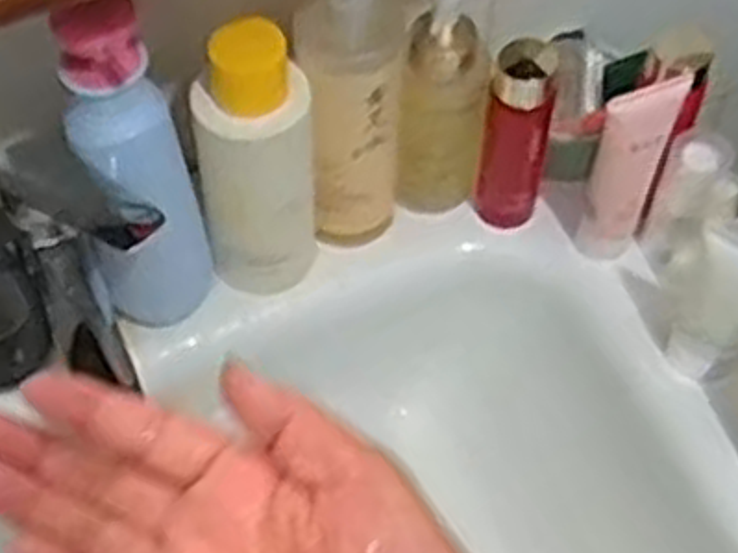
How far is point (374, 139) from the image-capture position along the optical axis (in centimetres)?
72.7

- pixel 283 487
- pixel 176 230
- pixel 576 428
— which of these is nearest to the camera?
pixel 283 487

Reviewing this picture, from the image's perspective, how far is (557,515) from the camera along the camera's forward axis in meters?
0.844

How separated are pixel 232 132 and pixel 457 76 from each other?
5.81 inches

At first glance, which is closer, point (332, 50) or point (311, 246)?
point (332, 50)

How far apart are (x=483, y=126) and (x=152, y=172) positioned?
0.666 feet

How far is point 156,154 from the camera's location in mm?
719

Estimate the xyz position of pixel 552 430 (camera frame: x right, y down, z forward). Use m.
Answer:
(0.123, 0.104, 0.837)

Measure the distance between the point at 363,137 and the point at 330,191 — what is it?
46 millimetres

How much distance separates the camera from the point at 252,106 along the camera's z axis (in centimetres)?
67.2

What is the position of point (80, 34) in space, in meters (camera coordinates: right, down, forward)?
(-0.139, -0.117, 0.584)

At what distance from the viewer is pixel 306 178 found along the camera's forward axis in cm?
73.4

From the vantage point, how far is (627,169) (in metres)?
0.729

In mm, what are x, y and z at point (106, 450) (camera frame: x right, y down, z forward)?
(-81, 54, 371)

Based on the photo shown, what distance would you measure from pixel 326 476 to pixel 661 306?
47.1 centimetres

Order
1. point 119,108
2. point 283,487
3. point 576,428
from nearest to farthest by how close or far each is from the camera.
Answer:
point 283,487
point 119,108
point 576,428

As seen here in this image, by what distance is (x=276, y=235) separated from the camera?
29.54 inches

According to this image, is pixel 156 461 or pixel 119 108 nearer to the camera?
pixel 156 461

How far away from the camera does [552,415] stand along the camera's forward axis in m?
0.834

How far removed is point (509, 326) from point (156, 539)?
498 millimetres

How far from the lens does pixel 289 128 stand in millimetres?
690

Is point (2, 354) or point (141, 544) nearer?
point (141, 544)

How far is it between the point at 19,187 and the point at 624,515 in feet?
1.439
